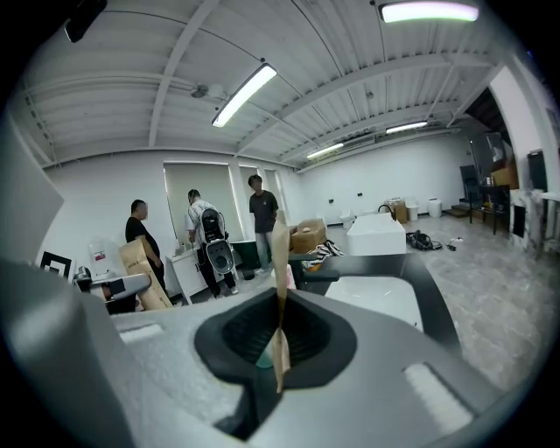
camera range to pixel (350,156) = 13 feet
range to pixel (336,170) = 14 feet
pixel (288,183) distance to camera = 16 feet
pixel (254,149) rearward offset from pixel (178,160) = 4 feet
